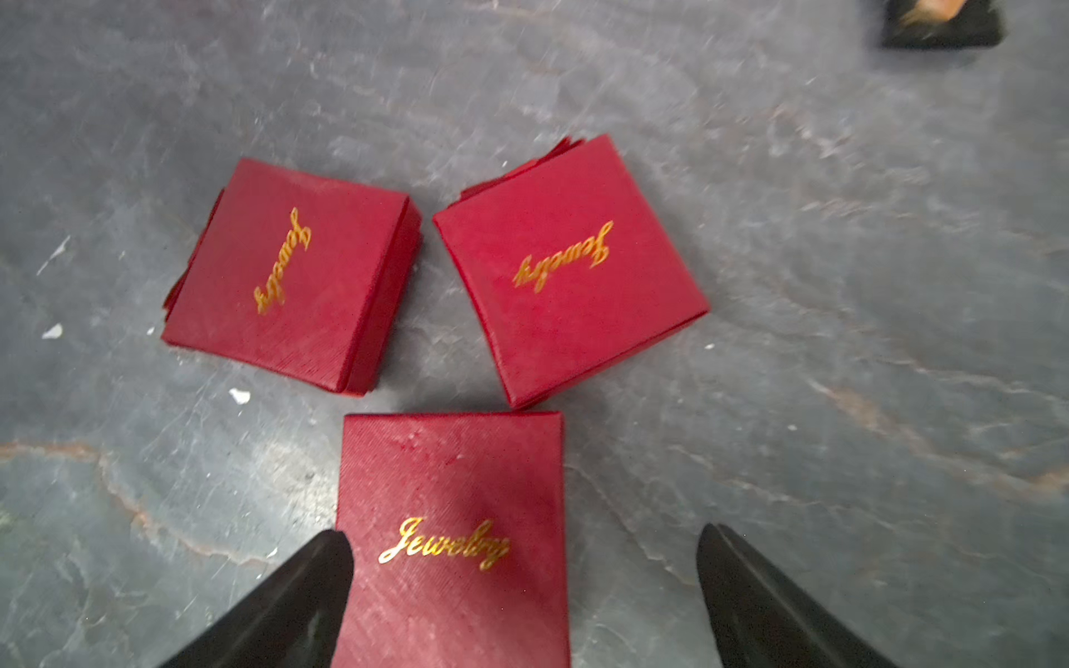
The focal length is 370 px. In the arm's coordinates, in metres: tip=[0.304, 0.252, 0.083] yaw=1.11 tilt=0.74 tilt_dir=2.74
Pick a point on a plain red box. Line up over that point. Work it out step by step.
Plain red box: pixel (562, 328)
Going straight down, the gripper lands at: (531, 517)
Offset right in the image ~ 0.012 m
Offset up in the image ~ 0.064 m
Image right, in the arm's axes = (cos(yaw), sin(yaw)) = (cos(1.11), sin(1.11)) = (0.445, 0.896)
Image up, in the arm's axes = (-sin(yaw), cos(yaw)) = (-0.896, 0.445)
Move = offset right * image right + offset up * image up = 0.012 * (0.445, 0.896) + 0.064 * (-0.896, 0.445) = (-0.052, 0.039) m
New position = tip + move = (0.304, 0.252) + (-0.052, 0.039) = (0.252, 0.291) m
Length of the move = sqrt((-0.052)**2 + 0.039**2) = 0.065 m
Lined up before moving (within 0.02 m)? 0.065 >= 0.02, so no
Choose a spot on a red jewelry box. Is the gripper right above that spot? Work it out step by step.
Red jewelry box: pixel (284, 298)
Going straight down, the gripper lands at: (531, 517)
Offset right in the image ~ -0.104 m
Offset up in the image ~ 0.078 m
Image right, in the arm's axes = (cos(yaw), sin(yaw)) = (cos(1.11), sin(1.11)) = (0.445, 0.896)
Image up, in the arm's axes = (-sin(yaw), cos(yaw)) = (-0.896, 0.445)
Move = offset right * image right + offset up * image up = -0.104 * (0.445, 0.896) + 0.078 * (-0.896, 0.445) = (-0.116, -0.058) m
New position = tip + move = (0.304, 0.252) + (-0.116, -0.058) = (0.188, 0.194) m
Length of the move = sqrt((-0.116)**2 + (-0.058)**2) = 0.130 m
Lined up (within 0.02 m)? 0.130 >= 0.02, so no
